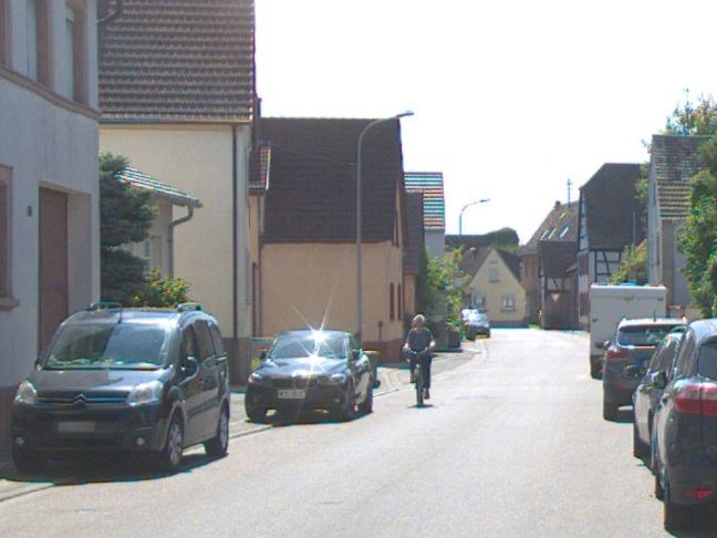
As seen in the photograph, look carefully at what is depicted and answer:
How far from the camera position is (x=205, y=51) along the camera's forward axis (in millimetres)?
49856

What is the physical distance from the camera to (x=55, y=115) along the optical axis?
2575cm

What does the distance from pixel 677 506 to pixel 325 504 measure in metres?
3.47

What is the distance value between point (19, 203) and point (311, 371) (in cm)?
832

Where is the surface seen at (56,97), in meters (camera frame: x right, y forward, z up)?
(-4.13, 25.73, 2.25)

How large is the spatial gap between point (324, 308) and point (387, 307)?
235 cm

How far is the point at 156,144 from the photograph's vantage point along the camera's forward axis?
4790cm

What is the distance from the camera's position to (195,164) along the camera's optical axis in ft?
157

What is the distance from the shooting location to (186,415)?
20807mm

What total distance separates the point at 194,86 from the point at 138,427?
29859mm

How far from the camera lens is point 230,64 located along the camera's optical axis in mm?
49514

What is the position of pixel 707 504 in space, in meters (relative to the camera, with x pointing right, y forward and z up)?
(2.67, 13.52, -1.73)

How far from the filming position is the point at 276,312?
6737 centimetres

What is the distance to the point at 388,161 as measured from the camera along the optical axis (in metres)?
69.5

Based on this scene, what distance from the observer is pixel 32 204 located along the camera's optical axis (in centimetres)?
2459

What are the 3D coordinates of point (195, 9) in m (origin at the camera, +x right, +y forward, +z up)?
(-4.45, 51.00, 6.85)
